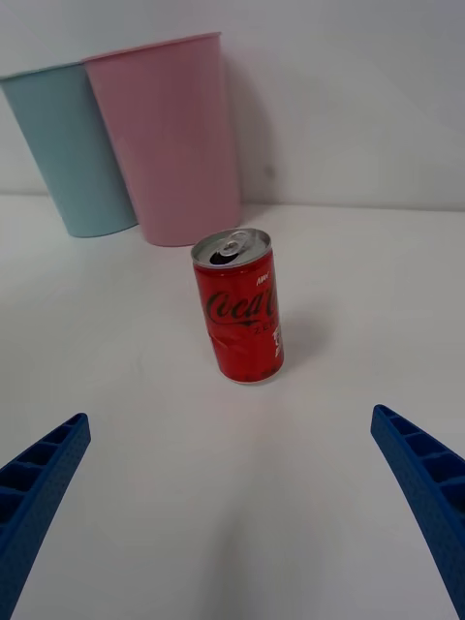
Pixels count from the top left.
In terms of distance from the camera, does the surface at [76, 409] exceed the surface at [230, 262]? yes
Quick check: how far is the surface at [76, 409] from the surface at [437, 145]? (in millimeters) Digits only. 473
Where along the depth axis is the surface at [229, 509], counting from the camera? (in millimeters) Digits only. 210
Taking 380 millimeters as the threshold, is the surface at [222, 341] beyond it from the camera? no
Give me the range from the camera to the surface at [224, 485]. (in millimeters) Digits only. 222
